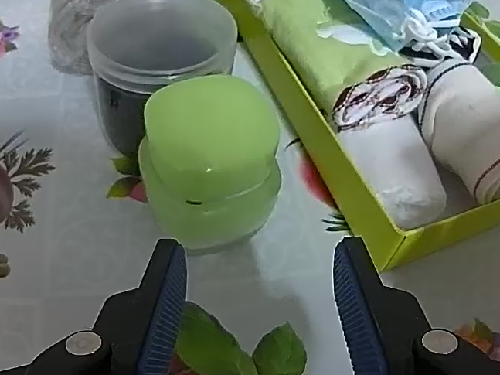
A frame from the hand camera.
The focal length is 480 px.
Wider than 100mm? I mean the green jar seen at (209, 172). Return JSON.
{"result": false}
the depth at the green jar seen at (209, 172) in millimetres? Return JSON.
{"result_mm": 161}
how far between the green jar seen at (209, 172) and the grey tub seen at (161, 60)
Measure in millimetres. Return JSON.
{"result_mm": 63}
